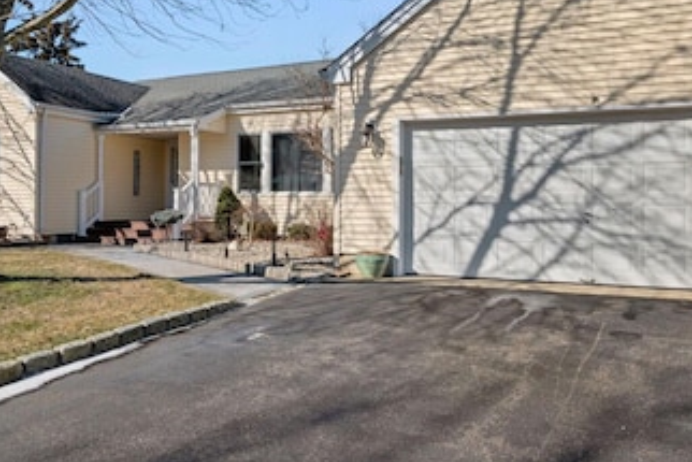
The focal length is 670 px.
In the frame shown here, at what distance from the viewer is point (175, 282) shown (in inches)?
395

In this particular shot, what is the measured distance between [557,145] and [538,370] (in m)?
5.63

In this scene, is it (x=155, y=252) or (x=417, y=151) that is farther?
(x=155, y=252)

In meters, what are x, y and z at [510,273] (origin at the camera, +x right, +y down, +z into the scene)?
(2.61, 0.68, 10.61)

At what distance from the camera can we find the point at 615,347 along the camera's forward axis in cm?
622

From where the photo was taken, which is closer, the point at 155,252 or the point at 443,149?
the point at 443,149

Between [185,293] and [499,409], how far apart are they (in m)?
5.48

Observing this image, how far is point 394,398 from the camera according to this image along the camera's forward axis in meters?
4.88

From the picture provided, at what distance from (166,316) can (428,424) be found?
13.2ft

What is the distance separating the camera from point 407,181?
36.9 ft

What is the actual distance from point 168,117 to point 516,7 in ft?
34.6

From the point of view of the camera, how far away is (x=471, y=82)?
10756 mm

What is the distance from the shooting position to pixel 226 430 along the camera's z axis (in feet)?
14.1

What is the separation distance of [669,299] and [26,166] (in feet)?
50.8

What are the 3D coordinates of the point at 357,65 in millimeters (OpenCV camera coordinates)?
(203, -2896, 11573)

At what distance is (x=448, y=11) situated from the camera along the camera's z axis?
1098 cm

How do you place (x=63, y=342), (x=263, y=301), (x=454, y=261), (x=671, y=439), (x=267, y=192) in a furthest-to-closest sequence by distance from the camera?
(x=267, y=192) → (x=454, y=261) → (x=263, y=301) → (x=63, y=342) → (x=671, y=439)

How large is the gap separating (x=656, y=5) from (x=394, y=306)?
19.0ft

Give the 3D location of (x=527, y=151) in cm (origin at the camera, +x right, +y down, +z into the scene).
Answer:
(285, -126, 1048)

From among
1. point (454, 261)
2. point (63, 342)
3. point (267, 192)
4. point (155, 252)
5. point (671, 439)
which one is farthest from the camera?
point (267, 192)

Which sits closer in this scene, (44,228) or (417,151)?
(417,151)

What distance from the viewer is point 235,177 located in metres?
17.1

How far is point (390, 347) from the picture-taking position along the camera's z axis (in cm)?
634
